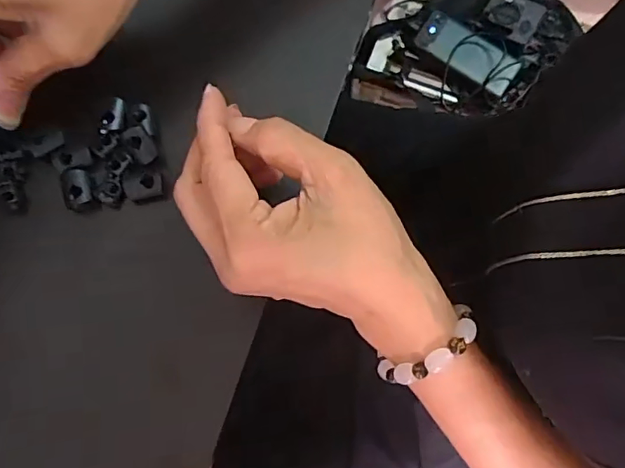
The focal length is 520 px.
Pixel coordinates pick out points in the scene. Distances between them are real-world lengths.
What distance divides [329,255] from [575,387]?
4.32 inches

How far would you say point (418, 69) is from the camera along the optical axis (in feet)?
2.49

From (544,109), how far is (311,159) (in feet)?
0.36

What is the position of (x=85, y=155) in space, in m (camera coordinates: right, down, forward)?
(-0.122, -0.042, 0.280)

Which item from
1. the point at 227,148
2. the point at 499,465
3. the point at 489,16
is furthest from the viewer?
the point at 489,16

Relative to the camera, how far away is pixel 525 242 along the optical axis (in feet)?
0.74

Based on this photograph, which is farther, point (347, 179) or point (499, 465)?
point (499, 465)

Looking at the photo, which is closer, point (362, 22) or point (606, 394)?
point (606, 394)

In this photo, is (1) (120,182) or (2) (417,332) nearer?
(2) (417,332)

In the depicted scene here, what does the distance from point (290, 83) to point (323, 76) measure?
2.7cm

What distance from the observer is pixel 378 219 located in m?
0.23

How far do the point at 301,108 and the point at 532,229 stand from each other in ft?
0.81

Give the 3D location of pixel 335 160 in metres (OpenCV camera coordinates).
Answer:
(0.010, -0.033, 0.229)

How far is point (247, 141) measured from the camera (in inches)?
9.31

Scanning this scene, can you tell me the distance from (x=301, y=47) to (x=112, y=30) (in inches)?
6.57

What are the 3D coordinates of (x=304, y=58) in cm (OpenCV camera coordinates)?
(-0.6, -13.3, 39.4)

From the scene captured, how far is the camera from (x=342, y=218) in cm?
22.4

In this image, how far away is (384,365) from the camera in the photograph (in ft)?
0.89

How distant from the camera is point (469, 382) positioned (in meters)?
0.25

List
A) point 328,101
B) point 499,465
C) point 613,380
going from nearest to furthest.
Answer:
point 613,380 < point 499,465 < point 328,101

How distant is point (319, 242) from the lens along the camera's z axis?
219 mm

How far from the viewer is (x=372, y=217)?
9.10 inches

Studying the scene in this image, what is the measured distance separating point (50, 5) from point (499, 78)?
2.082 feet
